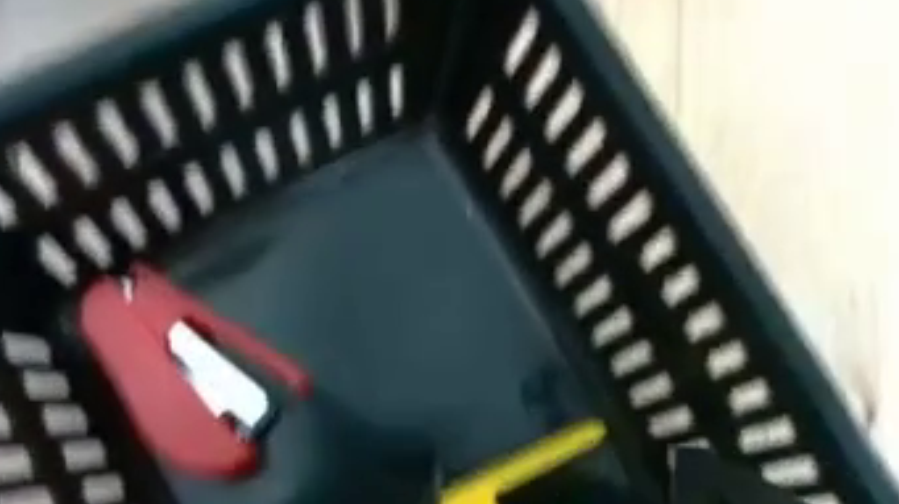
Input: Which way must the camera pan, left or right, for the red remover to leave the frame without ever passing the middle?
Output: Right.
Input: With pixel columns counted from the left edge, is the red remover's column minus the centre column positive or negative?
Output: Negative.
